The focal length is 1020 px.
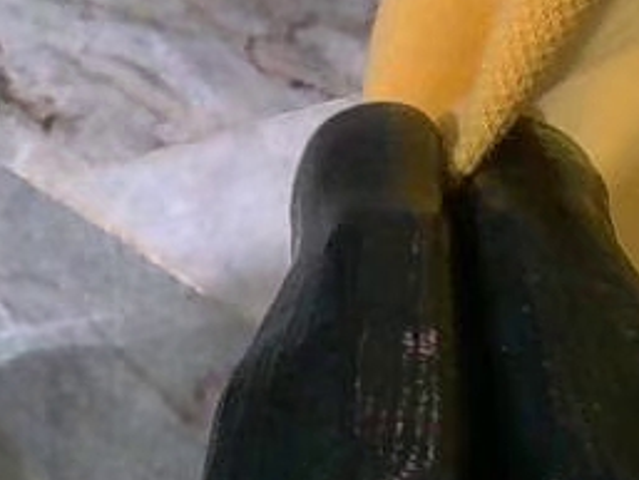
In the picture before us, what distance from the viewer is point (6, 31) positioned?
35.22 inches

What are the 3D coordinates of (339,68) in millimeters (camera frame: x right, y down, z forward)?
(18, -145, 840)

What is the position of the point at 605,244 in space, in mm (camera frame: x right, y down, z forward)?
(21, 0, 72)

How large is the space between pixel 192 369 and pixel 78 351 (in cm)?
9.1

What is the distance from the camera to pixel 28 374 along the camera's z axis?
804mm

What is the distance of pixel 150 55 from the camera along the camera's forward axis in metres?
0.87

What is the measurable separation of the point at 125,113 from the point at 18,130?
0.304ft

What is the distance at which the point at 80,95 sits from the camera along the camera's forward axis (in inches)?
34.07

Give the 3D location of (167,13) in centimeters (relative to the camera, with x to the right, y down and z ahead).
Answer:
(-13.2, -20.0, 87.7)

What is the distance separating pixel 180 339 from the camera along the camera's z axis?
796mm

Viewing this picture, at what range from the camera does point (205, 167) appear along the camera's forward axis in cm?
83.0

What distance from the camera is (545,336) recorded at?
65 millimetres

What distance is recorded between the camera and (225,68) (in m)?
0.85

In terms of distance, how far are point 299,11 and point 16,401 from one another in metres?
0.39

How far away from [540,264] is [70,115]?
2.722 ft

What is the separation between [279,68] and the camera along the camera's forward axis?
33.33 inches

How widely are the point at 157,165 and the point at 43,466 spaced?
0.24 metres
